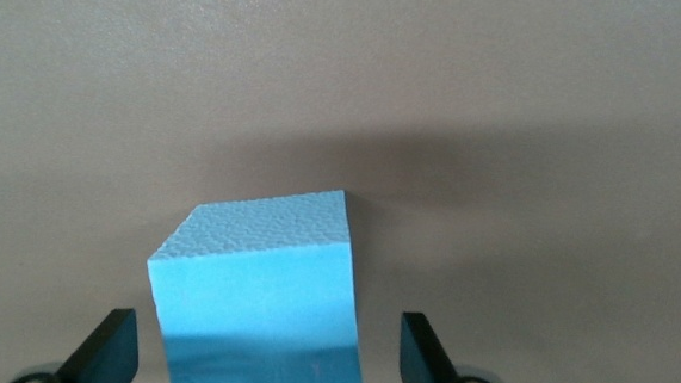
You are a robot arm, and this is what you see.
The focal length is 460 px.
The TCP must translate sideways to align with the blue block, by 2 millimetres left.
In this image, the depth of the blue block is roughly 127 millimetres.
